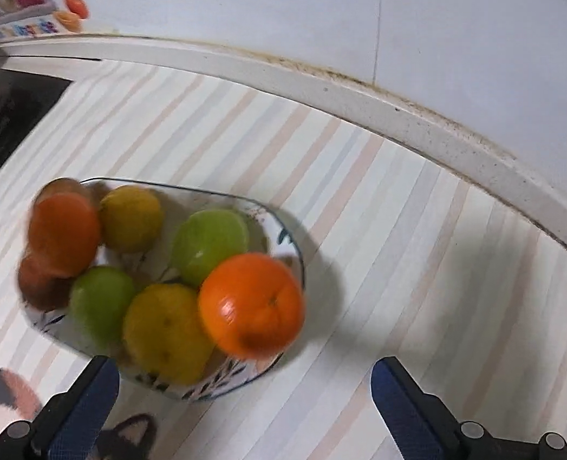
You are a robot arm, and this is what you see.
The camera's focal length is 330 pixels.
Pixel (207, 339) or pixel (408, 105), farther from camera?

pixel (408, 105)

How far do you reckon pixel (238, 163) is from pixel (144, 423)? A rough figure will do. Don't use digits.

two hundred forty-eight millimetres

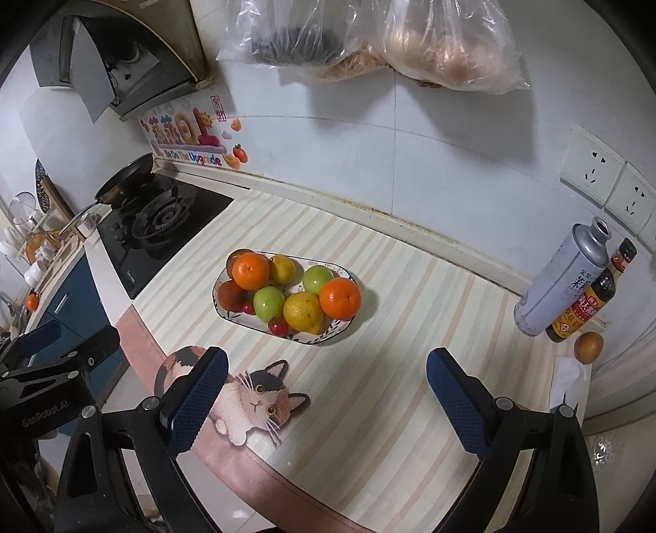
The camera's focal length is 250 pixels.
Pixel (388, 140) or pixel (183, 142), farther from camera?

pixel (183, 142)

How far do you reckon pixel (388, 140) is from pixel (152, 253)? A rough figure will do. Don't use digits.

six hundred sixty-three millimetres

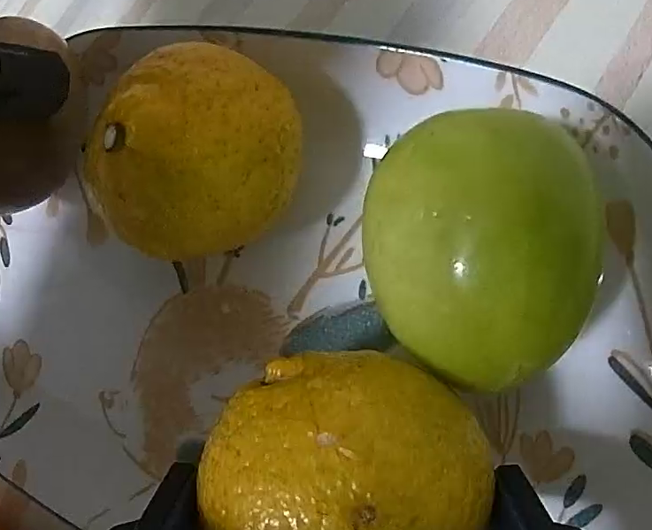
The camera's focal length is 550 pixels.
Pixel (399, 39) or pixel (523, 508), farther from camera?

pixel (399, 39)

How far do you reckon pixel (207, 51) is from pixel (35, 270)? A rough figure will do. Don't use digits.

one hundred fourteen millimetres

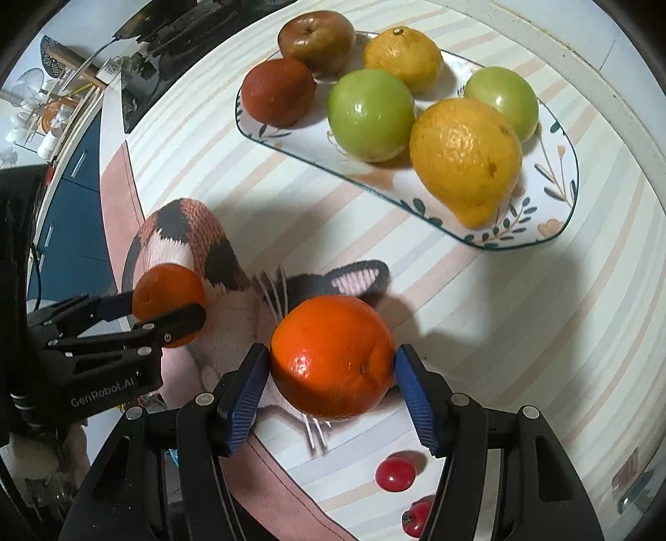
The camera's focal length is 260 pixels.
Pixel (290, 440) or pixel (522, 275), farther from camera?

pixel (290, 440)

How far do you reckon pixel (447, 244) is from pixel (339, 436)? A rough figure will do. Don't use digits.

one hundred forty-five millimetres

